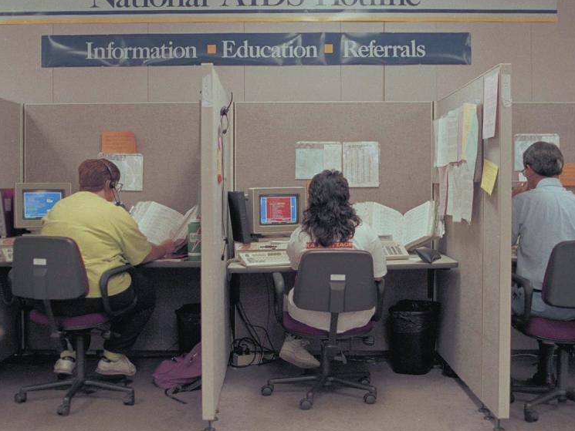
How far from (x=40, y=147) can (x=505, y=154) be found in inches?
95.6

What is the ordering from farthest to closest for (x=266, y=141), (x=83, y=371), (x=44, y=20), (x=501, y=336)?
(x=44, y=20)
(x=266, y=141)
(x=83, y=371)
(x=501, y=336)

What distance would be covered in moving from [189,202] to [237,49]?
111 cm

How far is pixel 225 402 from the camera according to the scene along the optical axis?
2.48 metres

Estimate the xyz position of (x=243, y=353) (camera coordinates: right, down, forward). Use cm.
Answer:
(-24, 74, 294)

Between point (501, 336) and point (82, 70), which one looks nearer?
point (501, 336)

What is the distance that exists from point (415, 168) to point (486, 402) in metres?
1.28

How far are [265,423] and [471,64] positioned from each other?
2.55 meters

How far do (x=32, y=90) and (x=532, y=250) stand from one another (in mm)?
3138

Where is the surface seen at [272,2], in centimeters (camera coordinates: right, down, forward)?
(-10, -137, 347)

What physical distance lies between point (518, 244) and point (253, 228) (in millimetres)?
1279

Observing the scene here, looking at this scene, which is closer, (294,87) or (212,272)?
(212,272)

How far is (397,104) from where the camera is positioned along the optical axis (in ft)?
9.81

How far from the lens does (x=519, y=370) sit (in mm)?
2844

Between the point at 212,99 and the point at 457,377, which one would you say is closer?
the point at 212,99

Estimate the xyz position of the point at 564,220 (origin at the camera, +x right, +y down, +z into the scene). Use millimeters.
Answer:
(1120, 22, 2183)

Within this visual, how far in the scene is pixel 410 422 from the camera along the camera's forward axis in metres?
2.25

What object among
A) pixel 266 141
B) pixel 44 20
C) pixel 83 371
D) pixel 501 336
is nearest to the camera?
pixel 501 336

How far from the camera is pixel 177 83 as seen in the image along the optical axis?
3.52 m

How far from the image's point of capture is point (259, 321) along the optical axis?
10.1ft

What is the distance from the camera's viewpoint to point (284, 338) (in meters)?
3.04

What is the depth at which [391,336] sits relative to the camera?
2.84 m

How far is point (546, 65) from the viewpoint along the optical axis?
3.50 meters
